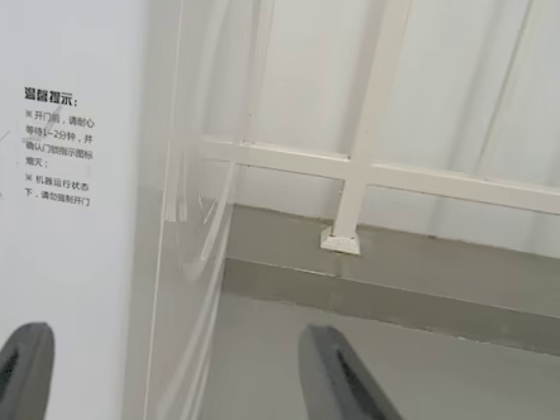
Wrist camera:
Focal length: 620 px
Input: distance from camera to point [526, 409] (cm)? Answer in a sentence.
Output: The distance from the camera to point [526, 409] comes out to 99.0 cm.
Input: distance from camera to the white barred railing at [398, 37] (cm)? Answer in a sentence.
Output: The distance from the camera to the white barred railing at [398, 37] comes out to 112.2 cm.
Input: distance from camera to point [530, 387] (cm)? Answer in a sentence.
Output: The distance from the camera to point [530, 387] comes out to 104.6 cm.
